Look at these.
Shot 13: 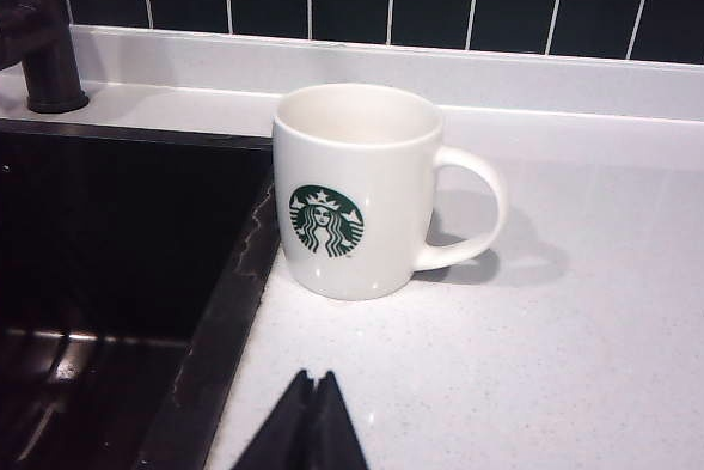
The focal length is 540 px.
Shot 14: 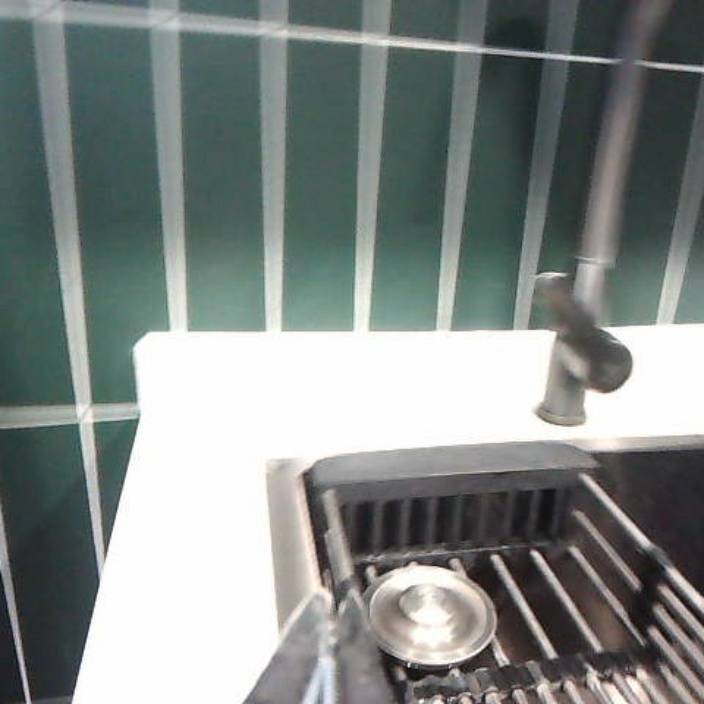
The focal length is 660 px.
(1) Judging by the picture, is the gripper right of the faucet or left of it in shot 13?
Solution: Right
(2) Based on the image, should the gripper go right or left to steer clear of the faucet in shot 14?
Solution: Left
